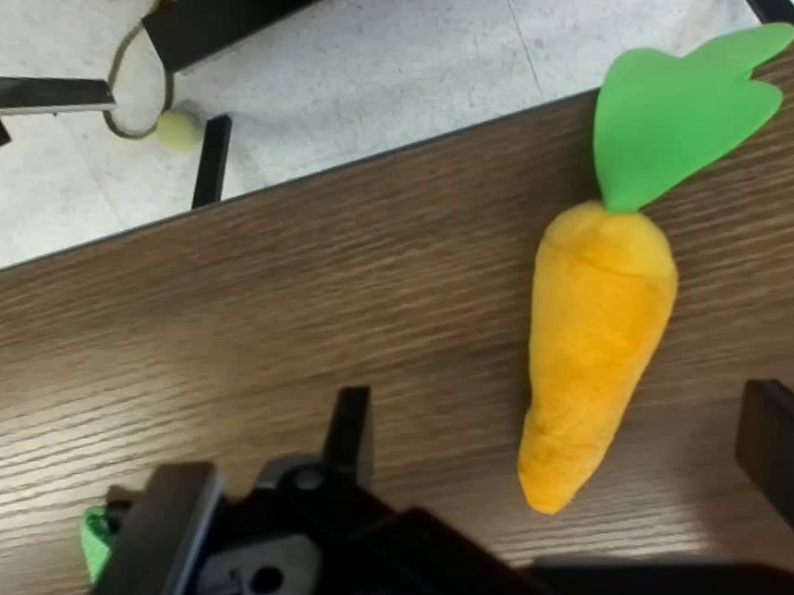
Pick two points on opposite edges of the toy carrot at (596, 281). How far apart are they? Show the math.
Real span: about 12.9 cm
Edge pixels: (524, 427), (719, 37)
Apparent span = sqrt((719 - 524)^2 + (427 - 37)^2) = 436 px
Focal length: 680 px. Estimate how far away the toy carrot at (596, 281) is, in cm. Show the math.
Depth = focal length * real span / apparent span = 680 * 12.9 / 436 = 20.1 cm
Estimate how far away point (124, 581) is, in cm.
8.9
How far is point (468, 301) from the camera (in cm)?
22.4
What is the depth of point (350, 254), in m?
0.22
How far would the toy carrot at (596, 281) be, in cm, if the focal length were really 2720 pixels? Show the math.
Depth = focal length * real span / apparent span = 2720 * 12.9 / 436 = 80.5 cm
